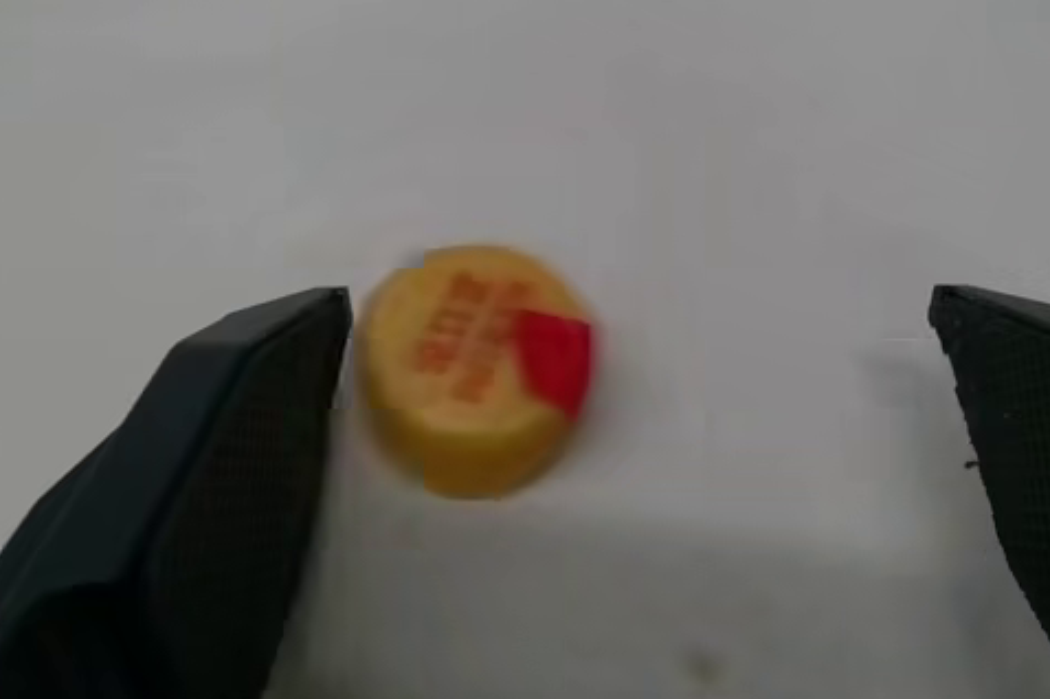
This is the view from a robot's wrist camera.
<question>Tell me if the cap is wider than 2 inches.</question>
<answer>no</answer>
